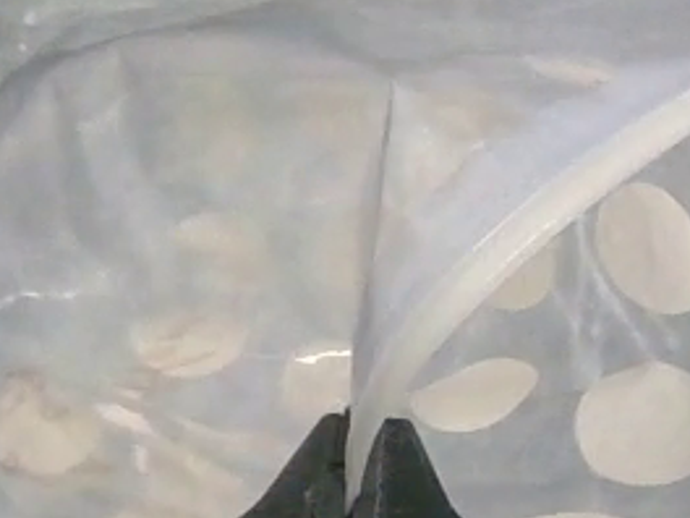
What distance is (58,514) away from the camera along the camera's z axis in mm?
353

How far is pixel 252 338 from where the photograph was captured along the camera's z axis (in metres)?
0.37

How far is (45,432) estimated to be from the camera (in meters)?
0.35

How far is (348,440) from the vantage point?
13.3 centimetres

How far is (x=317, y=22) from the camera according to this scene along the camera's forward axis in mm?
395

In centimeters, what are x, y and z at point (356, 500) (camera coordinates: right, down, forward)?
(0.1, 2.4, 11.2)

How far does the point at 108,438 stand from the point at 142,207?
7.2cm

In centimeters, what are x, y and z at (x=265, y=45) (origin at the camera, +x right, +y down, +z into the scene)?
(-2.6, -7.1, 38.6)

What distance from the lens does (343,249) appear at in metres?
0.38

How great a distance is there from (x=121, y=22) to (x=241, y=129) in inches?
1.99

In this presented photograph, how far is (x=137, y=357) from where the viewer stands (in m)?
0.35

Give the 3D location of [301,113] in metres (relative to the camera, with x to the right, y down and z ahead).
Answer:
(-0.014, -0.049, 0.389)

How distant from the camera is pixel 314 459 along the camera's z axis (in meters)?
0.12

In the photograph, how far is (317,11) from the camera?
1.298 ft
